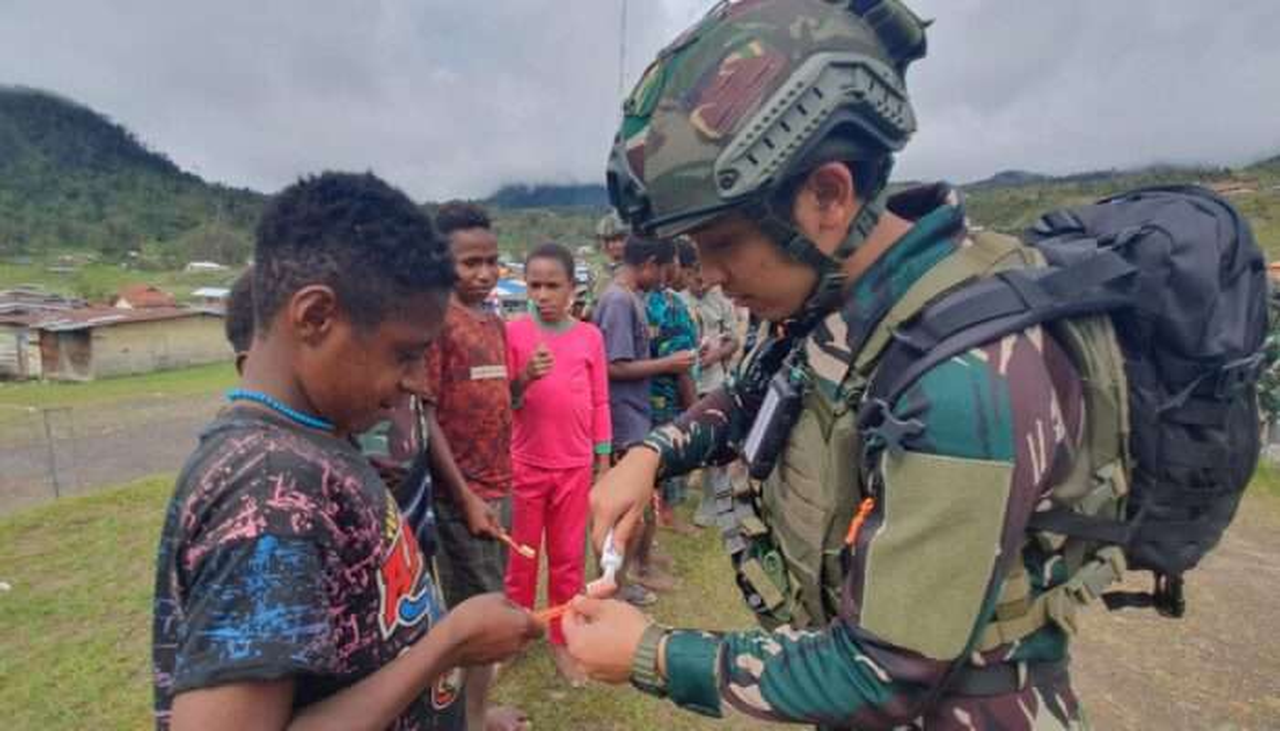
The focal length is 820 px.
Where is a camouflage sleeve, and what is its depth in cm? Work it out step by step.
Location: (909, 552)
Opposite edges: (774, 717), (1066, 362)
Apparent span = sqrt((1066 - 774)^2 + (717 - 362)^2) = 460 px
Physical span ≈ 39.3 cm
Distance from the camera = focal length * physical span / apparent span = 820 * 39.3 / 460 = 70.1 cm
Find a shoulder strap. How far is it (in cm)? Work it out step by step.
Location: (999, 315)
Opposite edges: (873, 379), (1127, 262)
Apparent span = sqrt((1127 - 873)^2 + (379 - 262)^2) = 280 px
Physical span ≈ 25.3 cm
Distance from the camera = focal length * physical span / apparent span = 820 * 25.3 / 280 = 74.1 cm
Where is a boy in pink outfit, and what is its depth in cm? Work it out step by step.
Location: (554, 434)
Opposite edges: (554, 243), (562, 675)
Apparent span = sqrt((562 - 554)^2 + (675 - 243)^2) = 432 px
Physical span ≈ 116.2 cm
Distance from the camera = focal length * physical span / apparent span = 820 * 116.2 / 432 = 220.6 cm
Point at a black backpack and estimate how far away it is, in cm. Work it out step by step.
Location: (1163, 348)
Opposite edges: (1065, 212), (1215, 545)
Apparent span = sqrt((1215 - 1065)^2 + (545 - 212)^2) = 365 px
Physical span ≈ 35.3 cm
Distance from the camera = focal length * physical span / apparent span = 820 * 35.3 / 365 = 79.3 cm
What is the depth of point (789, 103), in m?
0.782
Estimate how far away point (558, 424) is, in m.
2.188
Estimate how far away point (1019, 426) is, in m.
0.686
